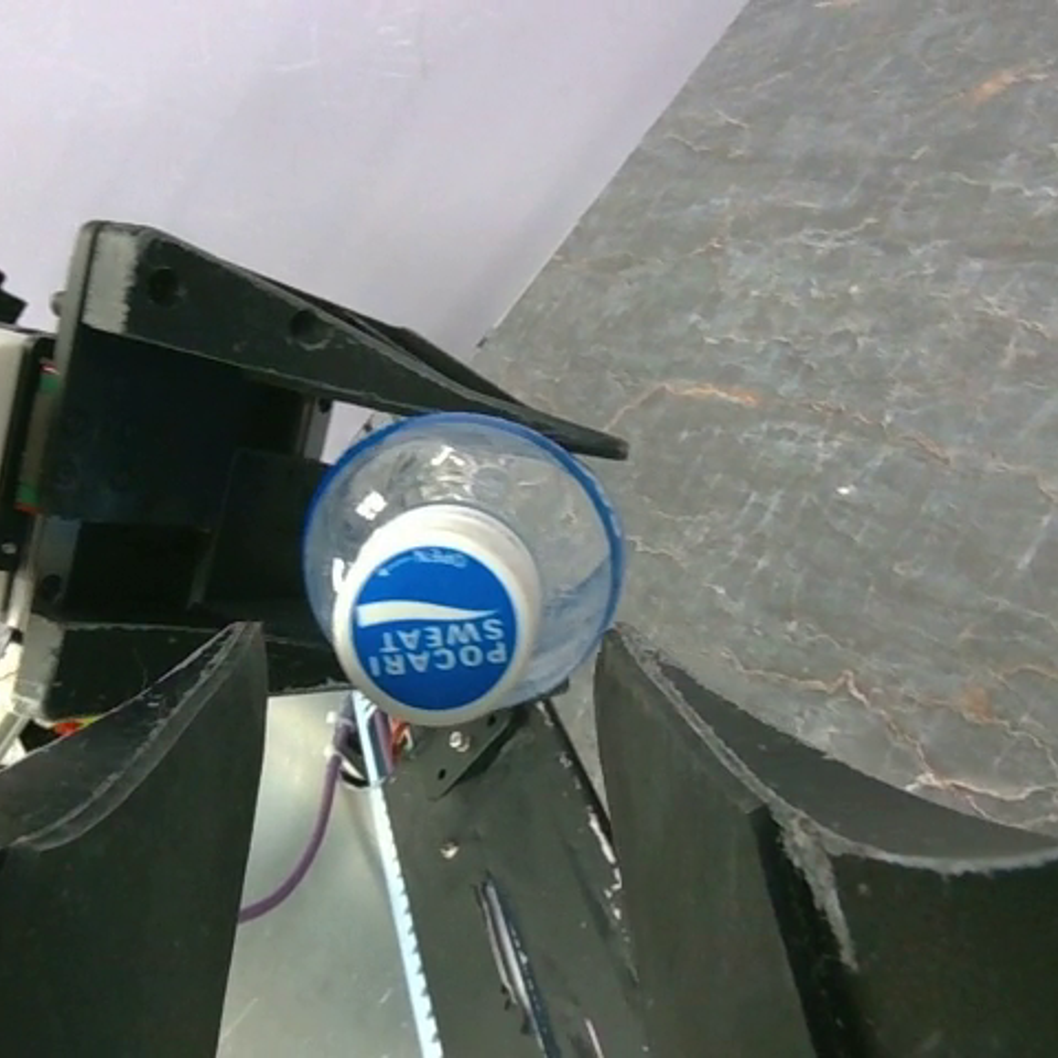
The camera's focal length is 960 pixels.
Side to side, the width of the bottle near <461, 534> is about 61 mm.
The real-world distance between the bottle near <461, 534> and the cap near <435, 618> is approximately 13 mm.
The physical width of the cap near <435, 618> comes out to 29 mm.
From the look of it, the cap near <435, 618> is 137 mm from the camera.
The bottle near <461, 534> sits 140 mm from the camera.
